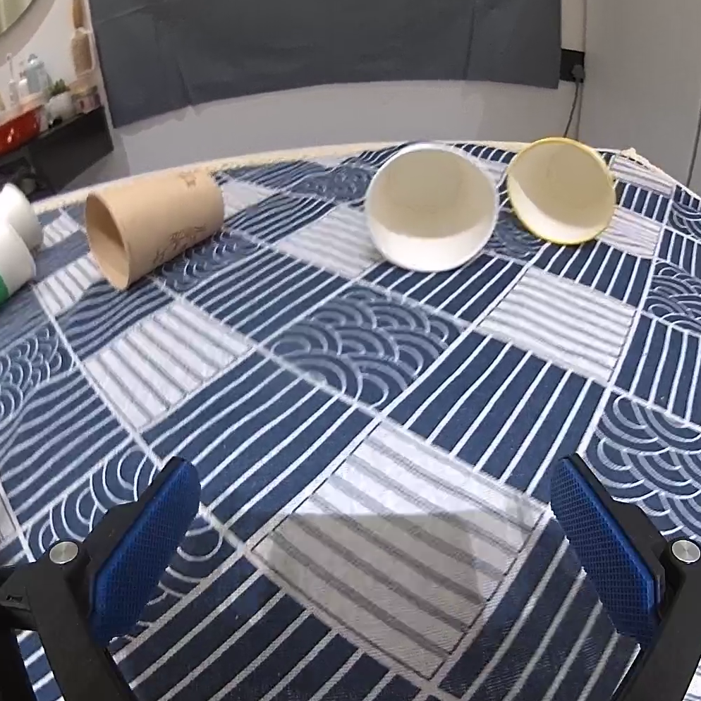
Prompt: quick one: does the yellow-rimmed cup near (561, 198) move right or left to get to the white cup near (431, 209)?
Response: left

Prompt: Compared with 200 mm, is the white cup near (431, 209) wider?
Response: nope

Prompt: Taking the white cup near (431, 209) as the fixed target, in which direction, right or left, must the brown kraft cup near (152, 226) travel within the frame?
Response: right

